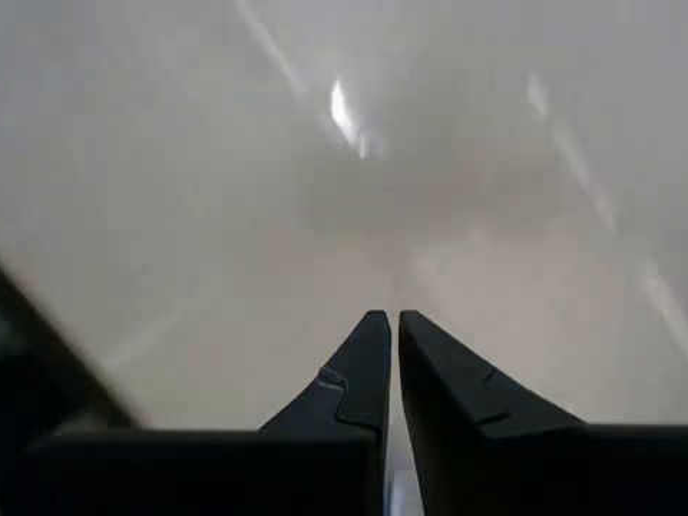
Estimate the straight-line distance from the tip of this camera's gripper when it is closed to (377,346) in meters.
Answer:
0.027

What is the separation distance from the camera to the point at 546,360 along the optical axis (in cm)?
20.3

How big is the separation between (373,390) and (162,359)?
198mm

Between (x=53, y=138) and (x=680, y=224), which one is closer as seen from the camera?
(x=680, y=224)

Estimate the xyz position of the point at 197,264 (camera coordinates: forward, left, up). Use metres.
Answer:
(0.221, 0.069, -0.003)

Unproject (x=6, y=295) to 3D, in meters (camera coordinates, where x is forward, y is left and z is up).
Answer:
(0.245, 0.174, -0.020)

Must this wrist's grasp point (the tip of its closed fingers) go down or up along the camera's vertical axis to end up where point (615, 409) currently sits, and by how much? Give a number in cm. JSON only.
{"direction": "down", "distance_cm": 5.0}

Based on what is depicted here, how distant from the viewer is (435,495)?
0.247ft

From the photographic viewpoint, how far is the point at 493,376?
0.071m

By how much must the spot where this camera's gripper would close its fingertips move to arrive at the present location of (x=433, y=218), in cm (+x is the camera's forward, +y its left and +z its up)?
(8.8, -2.3, 3.5)

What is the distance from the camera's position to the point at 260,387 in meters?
0.232

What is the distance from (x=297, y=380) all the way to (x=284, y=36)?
15.5 cm

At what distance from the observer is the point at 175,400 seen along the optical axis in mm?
243

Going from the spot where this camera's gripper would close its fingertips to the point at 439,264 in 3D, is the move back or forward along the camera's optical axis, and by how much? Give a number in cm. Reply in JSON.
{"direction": "forward", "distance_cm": 9.2}

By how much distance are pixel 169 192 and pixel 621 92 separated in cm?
19.3

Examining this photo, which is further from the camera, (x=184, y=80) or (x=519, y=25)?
(x=184, y=80)

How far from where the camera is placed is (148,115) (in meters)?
0.207

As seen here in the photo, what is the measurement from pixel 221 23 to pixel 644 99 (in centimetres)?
17.0

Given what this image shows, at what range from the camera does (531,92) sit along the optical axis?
0.178 metres

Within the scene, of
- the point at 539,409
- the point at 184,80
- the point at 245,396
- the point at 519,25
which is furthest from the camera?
the point at 245,396

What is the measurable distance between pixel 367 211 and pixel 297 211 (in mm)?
31

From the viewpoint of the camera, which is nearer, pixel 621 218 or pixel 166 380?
pixel 621 218

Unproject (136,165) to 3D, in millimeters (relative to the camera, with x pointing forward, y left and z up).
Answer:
(214, 94, 42)

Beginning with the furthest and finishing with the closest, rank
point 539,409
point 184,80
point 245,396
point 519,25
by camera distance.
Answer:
point 245,396, point 184,80, point 519,25, point 539,409

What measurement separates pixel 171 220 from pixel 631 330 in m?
0.210

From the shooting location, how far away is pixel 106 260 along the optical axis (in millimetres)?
229

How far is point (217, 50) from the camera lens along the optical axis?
7.66 inches
